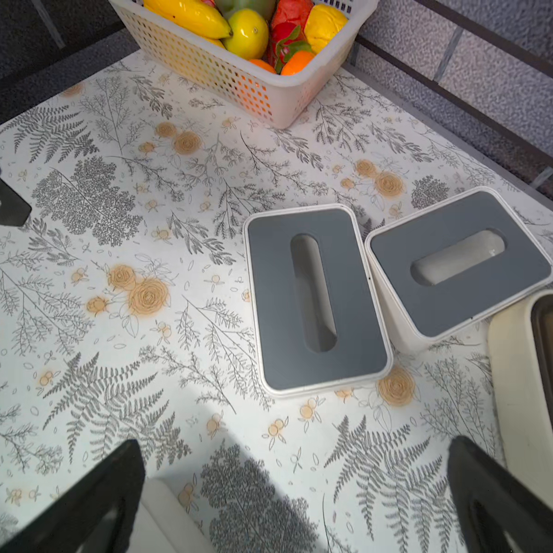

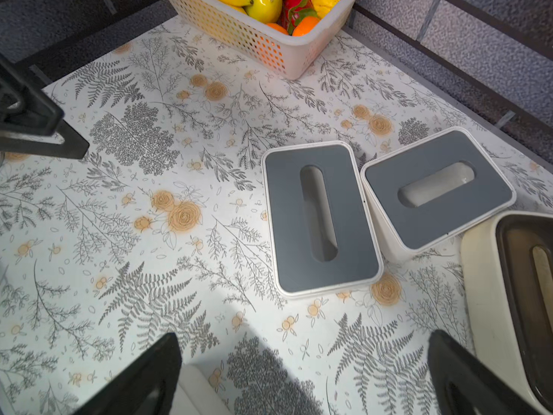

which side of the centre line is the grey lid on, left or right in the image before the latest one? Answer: Right.
